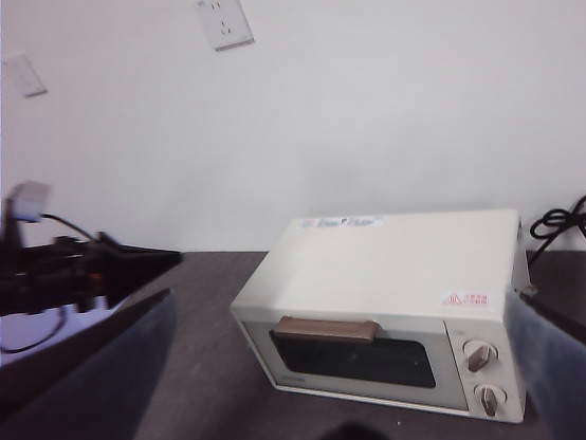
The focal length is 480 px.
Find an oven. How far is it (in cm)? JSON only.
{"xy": [391, 306], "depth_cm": 55.3}
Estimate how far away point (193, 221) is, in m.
1.160
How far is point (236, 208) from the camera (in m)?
1.088
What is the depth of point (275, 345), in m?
0.663
